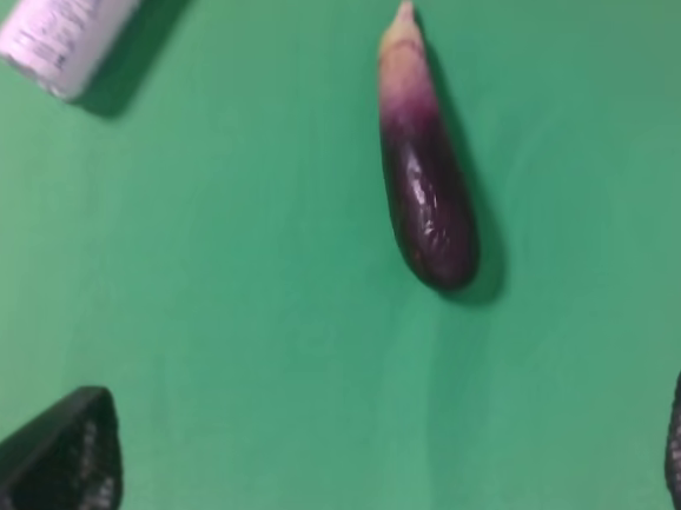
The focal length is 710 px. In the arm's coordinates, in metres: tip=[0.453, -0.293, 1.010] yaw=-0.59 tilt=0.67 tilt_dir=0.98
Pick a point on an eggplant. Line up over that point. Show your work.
Eggplant: at (431, 213)
Spot straight below the gripper: (369, 431)
Error right in the image ~ 0.031 m
Error up in the image ~ 0.103 m
Image right, in the arm's axes = (cos(yaw), sin(yaw)) = (cos(-0.59), sin(-0.59)) = (0.831, -0.556)
Image up, in the arm's axes = (-sin(yaw), cos(yaw)) = (0.556, 0.831)
Move = error right * image right + error up * image up = 0.031 * (0.831, -0.556) + 0.103 * (0.556, 0.831) = (0.083, 0.068) m
Goal = tip + move = (0.453, -0.293) + (0.083, 0.068) = (0.536, -0.225) m
Length of the move = sqrt(0.083**2 + 0.068**2) = 0.107 m
Already lined up (within 0.02 m)? 0.107 >= 0.02, so no
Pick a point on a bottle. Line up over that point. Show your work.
Bottle: at (58, 37)
Spot straight below the gripper: (369, 431)
Error right in the image ~ -0.159 m
Error up in the image ~ 0.196 m
Image right, in the arm's axes = (cos(yaw), sin(yaw)) = (cos(-0.59), sin(-0.59)) = (0.831, -0.556)
Image up, in the arm's axes = (-sin(yaw), cos(yaw)) = (0.556, 0.831)
Move = error right * image right + error up * image up = -0.159 * (0.831, -0.556) + 0.196 * (0.556, 0.831) = (-0.023, 0.251) m
Goal = tip + move = (0.453, -0.293) + (-0.023, 0.251) = (0.430, -0.042) m
Length of the move = sqrt((-0.023)**2 + 0.251**2) = 0.252 m
Already lined up (within 0.02 m)? 0.252 >= 0.02, so no
